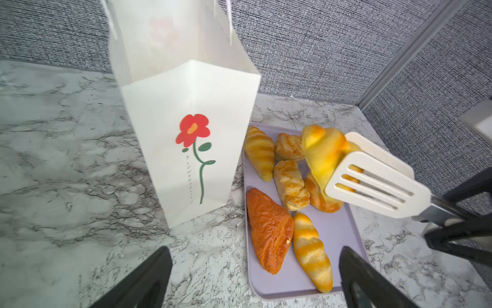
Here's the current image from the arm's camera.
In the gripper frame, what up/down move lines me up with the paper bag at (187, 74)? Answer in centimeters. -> up: 8.2 cm
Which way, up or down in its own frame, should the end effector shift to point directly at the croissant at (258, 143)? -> down
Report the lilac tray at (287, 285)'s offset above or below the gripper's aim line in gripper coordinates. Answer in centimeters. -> down: 24.0 cm
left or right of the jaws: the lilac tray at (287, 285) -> right
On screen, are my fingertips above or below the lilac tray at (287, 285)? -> above
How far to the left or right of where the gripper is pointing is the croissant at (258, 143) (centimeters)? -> right: 1.7 cm
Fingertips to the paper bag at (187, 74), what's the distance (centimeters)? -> 12.3 cm
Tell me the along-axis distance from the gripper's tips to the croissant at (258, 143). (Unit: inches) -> 12.4 in
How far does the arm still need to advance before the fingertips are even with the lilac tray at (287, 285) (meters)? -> 0.118 m
